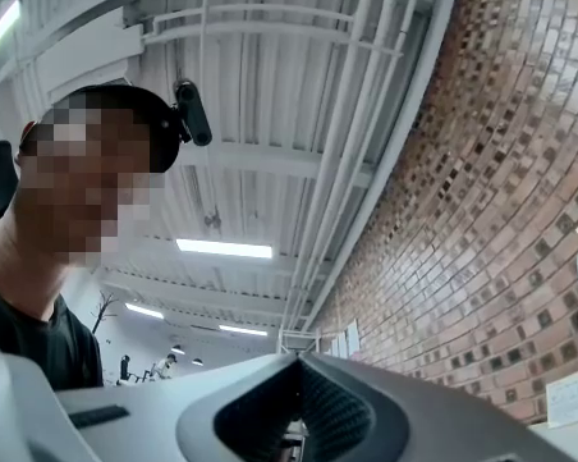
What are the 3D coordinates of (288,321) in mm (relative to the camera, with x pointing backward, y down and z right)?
(-4053, 2039, -26)

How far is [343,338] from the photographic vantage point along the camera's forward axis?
5.935 ft

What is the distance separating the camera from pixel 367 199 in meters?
1.861

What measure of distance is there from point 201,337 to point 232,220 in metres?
3.862

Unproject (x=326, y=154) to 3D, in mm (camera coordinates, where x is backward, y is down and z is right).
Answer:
(-1581, -652, 312)

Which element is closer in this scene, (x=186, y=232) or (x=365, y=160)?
(x=365, y=160)

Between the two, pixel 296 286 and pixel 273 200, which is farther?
pixel 296 286

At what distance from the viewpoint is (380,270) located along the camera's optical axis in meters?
1.384

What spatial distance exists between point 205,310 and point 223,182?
3706mm

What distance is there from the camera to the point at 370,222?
1720 millimetres

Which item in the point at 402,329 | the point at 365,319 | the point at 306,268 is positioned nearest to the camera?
the point at 402,329

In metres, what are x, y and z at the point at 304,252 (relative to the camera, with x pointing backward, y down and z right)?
(-2.479, 0.280, 0.206)

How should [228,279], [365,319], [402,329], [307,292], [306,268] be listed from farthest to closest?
[228,279] > [307,292] > [306,268] > [365,319] > [402,329]

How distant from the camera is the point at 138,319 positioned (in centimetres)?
455.4

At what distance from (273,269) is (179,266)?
2.118 meters

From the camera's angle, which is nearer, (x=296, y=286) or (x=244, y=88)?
(x=244, y=88)

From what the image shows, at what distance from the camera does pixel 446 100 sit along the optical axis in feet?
2.646

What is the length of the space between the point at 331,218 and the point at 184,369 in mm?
5351

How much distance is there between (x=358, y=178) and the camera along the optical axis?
5.973 ft

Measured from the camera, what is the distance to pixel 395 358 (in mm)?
928

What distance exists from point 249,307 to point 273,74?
410.5 centimetres

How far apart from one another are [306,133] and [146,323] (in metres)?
6.225

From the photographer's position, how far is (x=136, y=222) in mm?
2954
